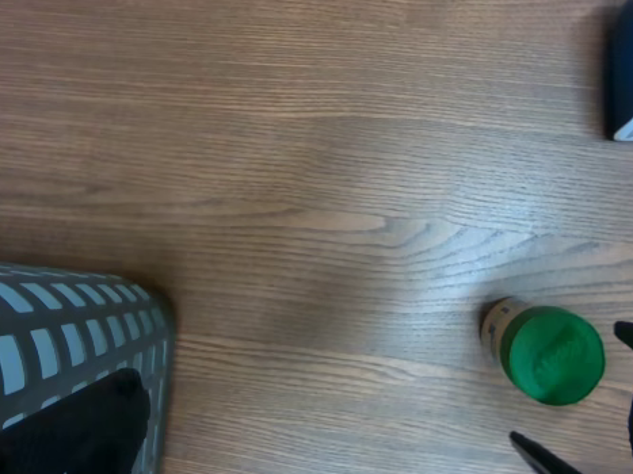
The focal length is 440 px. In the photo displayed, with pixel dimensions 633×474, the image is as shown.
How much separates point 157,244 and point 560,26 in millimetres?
408

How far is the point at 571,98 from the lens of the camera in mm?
364

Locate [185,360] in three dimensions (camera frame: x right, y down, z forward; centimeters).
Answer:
(-11.6, 11.1, 40.5)

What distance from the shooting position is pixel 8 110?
17.14 inches

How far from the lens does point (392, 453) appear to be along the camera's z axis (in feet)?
1.24

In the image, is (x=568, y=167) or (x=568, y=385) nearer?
(x=568, y=385)

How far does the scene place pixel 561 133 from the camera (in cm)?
36.5

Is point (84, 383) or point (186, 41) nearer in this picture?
point (84, 383)

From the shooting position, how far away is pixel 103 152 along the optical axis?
422mm

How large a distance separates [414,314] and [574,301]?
0.457 feet

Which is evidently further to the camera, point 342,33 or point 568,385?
point 342,33

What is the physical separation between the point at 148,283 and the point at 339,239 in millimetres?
177

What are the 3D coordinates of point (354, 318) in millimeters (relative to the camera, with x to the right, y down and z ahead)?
(34, 72, 386)

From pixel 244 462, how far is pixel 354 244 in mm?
217

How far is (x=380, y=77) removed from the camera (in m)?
0.39

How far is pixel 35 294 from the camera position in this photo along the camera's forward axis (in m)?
0.23

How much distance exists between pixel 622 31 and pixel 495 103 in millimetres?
115

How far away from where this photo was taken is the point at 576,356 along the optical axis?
0.913 feet

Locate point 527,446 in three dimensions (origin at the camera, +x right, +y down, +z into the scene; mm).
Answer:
(122, 121, 241)

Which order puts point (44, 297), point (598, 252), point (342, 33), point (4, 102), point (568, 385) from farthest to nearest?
point (4, 102), point (342, 33), point (598, 252), point (568, 385), point (44, 297)

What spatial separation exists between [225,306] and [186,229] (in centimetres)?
7.8

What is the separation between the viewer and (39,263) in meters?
0.43

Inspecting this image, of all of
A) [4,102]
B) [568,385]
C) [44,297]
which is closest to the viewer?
[44,297]
